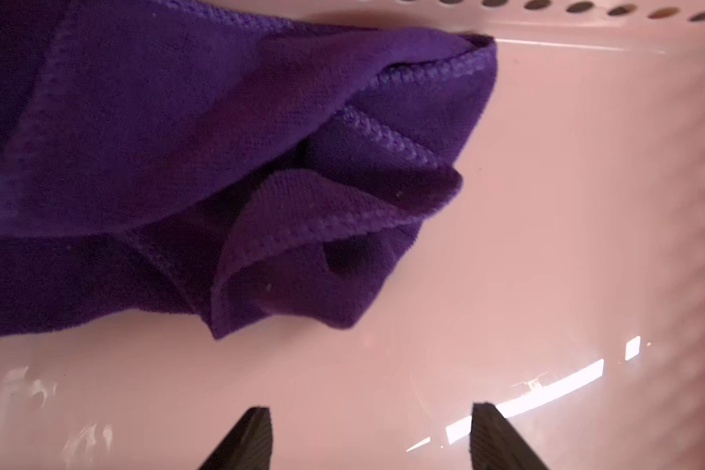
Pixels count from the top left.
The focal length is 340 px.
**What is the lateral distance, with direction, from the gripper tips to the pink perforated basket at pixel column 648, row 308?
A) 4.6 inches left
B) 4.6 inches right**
B

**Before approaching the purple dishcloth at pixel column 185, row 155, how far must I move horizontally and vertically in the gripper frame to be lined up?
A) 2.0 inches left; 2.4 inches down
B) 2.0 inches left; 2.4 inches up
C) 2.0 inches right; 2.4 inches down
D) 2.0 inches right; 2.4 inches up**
B

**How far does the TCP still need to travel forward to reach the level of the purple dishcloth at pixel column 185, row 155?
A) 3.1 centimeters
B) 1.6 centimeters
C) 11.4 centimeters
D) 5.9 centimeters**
A

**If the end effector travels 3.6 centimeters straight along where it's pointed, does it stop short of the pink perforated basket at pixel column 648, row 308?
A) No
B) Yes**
B

